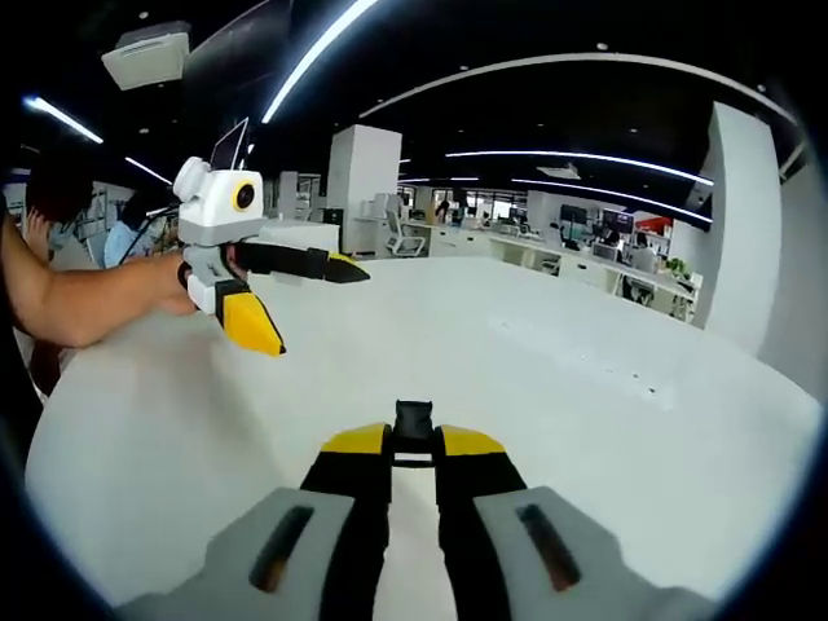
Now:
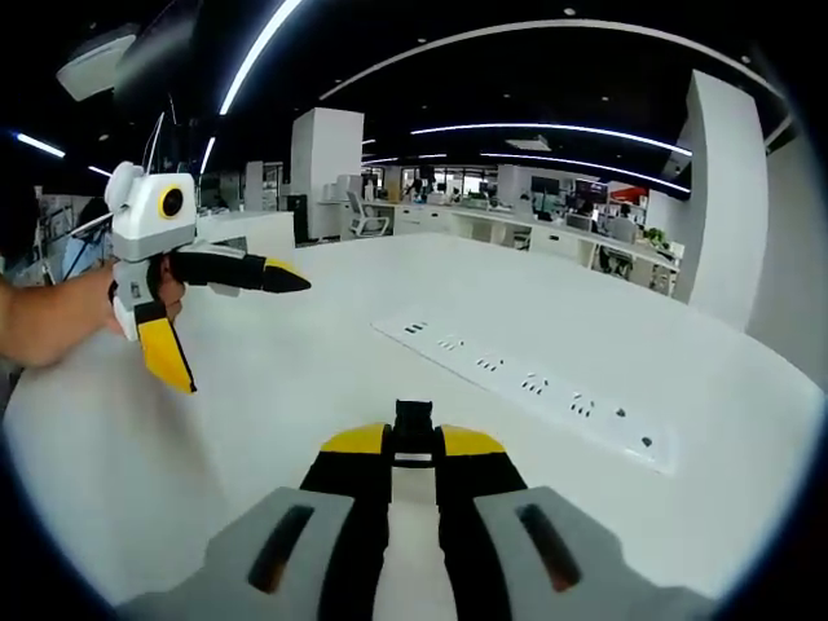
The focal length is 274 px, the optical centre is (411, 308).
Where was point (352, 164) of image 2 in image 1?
[389, 183]
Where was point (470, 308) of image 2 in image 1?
[533, 315]
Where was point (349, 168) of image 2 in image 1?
[386, 187]
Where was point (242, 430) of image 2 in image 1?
[421, 374]
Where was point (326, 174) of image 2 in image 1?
[363, 190]
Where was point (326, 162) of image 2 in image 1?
[363, 178]
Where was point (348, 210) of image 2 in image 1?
[385, 228]
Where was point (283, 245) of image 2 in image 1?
hidden
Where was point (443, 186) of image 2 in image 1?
[473, 210]
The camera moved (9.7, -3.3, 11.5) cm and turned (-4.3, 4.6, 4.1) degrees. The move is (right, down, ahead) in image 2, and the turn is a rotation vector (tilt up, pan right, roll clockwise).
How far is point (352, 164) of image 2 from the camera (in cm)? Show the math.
Same point in image 1: (389, 183)
Lens distortion: too large to triangulate
Depth by eye ≈ 431.0 cm
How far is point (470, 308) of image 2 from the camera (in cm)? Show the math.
Same point in image 1: (533, 315)
Lens distortion: too large to triangulate
Depth by eye ≈ 32.3 cm
